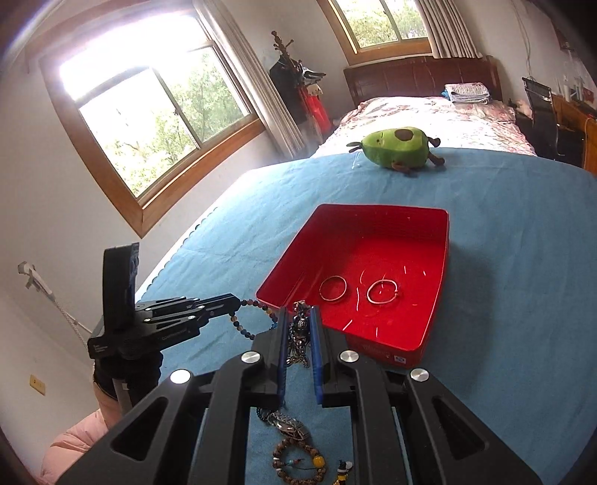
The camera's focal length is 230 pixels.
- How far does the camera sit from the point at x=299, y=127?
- 2.11 m
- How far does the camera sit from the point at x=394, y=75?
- 1.77 m
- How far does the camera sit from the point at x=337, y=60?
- 1.94 m
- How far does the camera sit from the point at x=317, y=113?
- 2.05 m
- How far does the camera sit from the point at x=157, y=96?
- 1.18 m
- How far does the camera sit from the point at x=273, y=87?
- 1.72 m
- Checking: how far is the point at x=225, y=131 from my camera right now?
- 1.72 m
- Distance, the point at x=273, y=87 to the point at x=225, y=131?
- 0.64 m
